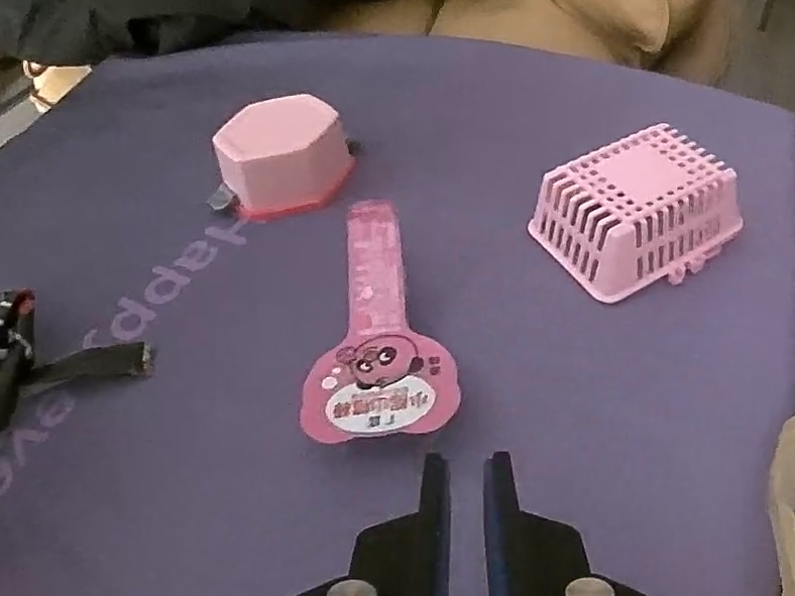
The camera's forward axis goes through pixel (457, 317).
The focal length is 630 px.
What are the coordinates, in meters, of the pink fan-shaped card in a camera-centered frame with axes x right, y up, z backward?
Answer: -0.023, -0.018, -0.198
